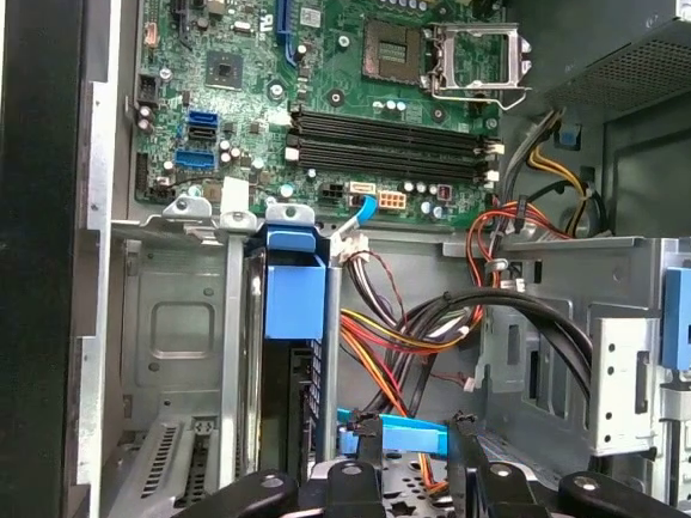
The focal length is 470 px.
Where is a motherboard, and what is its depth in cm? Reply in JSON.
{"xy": [282, 80], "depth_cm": 30.9}
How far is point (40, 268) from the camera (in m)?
0.133
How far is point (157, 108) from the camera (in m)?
0.284
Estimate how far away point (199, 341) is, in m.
0.308
